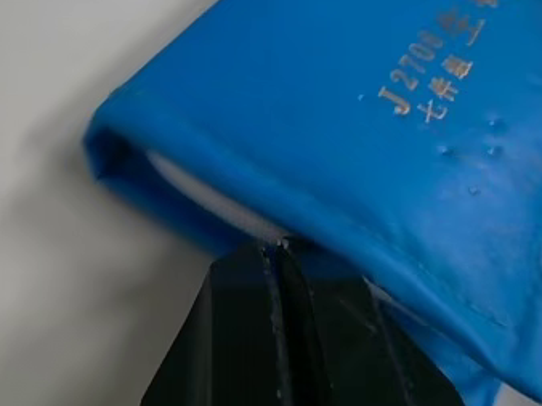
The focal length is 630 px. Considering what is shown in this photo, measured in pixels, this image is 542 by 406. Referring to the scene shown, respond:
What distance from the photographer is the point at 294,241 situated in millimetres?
99

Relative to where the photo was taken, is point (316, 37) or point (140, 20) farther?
point (140, 20)

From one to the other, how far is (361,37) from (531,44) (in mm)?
41

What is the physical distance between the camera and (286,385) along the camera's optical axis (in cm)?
6.4

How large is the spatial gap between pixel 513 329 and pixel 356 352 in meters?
0.04

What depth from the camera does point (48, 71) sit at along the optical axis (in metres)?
0.13

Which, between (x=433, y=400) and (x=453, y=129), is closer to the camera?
(x=433, y=400)

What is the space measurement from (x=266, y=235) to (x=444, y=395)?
43 millimetres

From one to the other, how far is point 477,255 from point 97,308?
0.06 meters

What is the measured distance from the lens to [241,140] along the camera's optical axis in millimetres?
103

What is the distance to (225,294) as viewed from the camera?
78mm

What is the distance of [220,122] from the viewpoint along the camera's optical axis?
104 millimetres

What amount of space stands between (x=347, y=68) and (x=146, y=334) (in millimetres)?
60

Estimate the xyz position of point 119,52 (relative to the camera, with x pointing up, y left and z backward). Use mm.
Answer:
(33, 34, -137)

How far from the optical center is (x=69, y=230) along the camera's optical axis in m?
0.11

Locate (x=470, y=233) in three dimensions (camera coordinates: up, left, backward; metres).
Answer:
(-0.005, -0.032, -0.104)

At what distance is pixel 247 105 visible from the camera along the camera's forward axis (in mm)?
107

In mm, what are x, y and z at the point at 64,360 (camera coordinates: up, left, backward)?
(-25, 33, -98)

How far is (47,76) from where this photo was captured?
0.420ft

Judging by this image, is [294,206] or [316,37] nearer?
[294,206]

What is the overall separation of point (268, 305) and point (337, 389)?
1.5cm

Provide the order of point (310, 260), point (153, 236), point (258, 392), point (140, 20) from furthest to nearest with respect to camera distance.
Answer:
point (140, 20)
point (153, 236)
point (310, 260)
point (258, 392)

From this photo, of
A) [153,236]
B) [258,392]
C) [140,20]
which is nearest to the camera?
[258,392]
